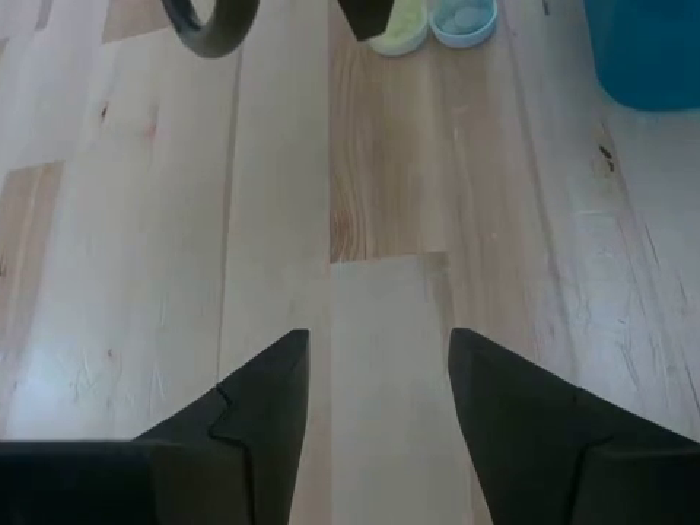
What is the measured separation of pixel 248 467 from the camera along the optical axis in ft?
0.192

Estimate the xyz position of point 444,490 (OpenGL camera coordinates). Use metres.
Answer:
(0.029, -0.070, -0.145)

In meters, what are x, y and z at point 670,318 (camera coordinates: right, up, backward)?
(0.098, -0.017, -0.147)

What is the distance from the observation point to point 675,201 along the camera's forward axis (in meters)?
0.159

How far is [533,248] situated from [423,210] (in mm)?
41

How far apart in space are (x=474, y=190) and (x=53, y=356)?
18.5 centimetres

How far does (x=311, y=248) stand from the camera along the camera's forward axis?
185 mm

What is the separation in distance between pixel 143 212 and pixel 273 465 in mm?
171

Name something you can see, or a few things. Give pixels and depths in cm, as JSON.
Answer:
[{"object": "yellow-green pill bottle", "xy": [400, 26], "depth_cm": 20.7}, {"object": "teal basket", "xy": [699, 53], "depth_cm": 14.3}]

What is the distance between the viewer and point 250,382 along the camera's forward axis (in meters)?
0.076

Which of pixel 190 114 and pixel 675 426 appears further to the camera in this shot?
pixel 190 114

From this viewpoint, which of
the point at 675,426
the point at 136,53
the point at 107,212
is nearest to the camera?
the point at 675,426

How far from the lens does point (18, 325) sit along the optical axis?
0.207 m

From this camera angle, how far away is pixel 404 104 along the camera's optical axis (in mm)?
198

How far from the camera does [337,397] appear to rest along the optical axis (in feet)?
0.534

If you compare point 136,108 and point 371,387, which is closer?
point 371,387

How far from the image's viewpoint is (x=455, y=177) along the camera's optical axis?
0.594ft
